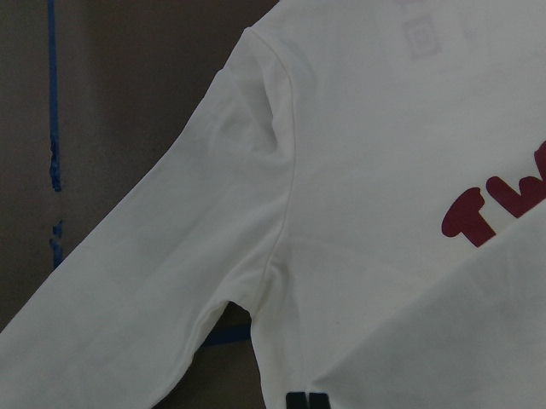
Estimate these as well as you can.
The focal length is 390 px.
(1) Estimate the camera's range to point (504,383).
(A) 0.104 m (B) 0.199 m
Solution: (B) 0.199 m
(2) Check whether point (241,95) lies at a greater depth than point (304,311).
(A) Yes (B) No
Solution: (A) Yes
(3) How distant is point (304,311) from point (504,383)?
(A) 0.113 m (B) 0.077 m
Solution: (A) 0.113 m
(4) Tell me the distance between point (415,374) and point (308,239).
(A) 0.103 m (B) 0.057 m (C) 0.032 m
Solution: (A) 0.103 m
